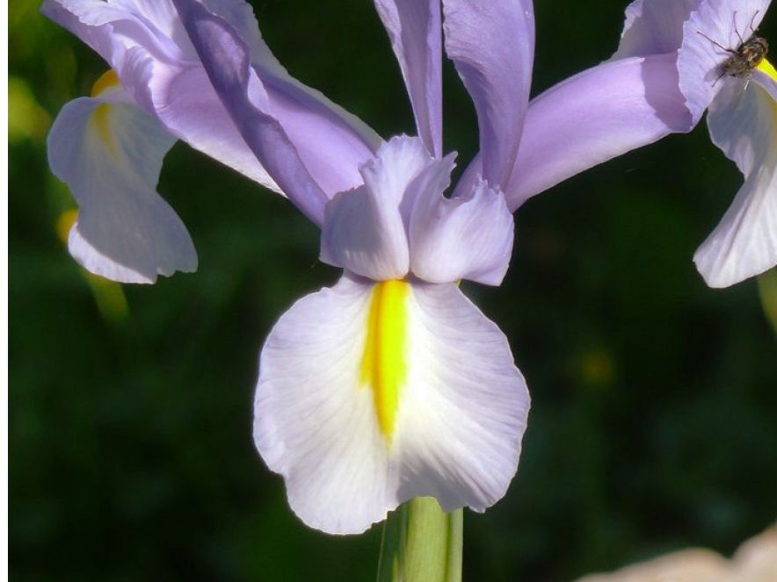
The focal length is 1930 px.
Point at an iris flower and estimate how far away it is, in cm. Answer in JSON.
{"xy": [371, 200], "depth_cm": 22.2}
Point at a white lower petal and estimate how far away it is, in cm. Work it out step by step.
Location: (421, 426)
Endpoints: (257, 412), (526, 401)
Apparent size = √((526 - 257)² + (412 - 401)²) = 269 px
Physical size ≈ 3.1 cm
Depth = focal length · physical size / apparent size = 1930 · 3.1 / 269 = 22.2 cm
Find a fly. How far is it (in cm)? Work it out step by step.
Location: (741, 53)
Endpoints: (717, 82), (758, 12)
Apparent size = √((758 - 717)² + (82 - 12)²) = 81 px
Physical size ≈ 1.0 cm
Depth = focal length · physical size / apparent size = 1930 · 1.0 / 81 = 23.8 cm
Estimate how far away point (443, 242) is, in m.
0.225
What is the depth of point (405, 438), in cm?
22.1
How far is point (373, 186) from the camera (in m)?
0.222
